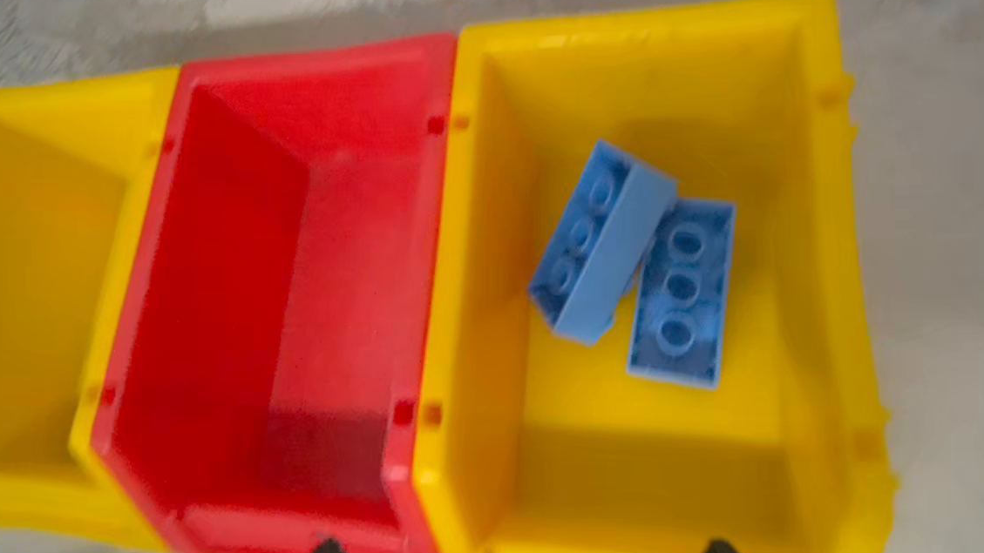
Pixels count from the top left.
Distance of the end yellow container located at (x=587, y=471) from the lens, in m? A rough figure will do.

0.23

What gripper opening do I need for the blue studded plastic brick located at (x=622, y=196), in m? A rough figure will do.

0.03

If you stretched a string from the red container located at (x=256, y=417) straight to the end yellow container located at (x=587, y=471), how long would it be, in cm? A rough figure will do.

15

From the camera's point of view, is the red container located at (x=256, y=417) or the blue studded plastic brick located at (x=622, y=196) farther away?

red container

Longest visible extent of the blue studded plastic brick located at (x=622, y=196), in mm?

62

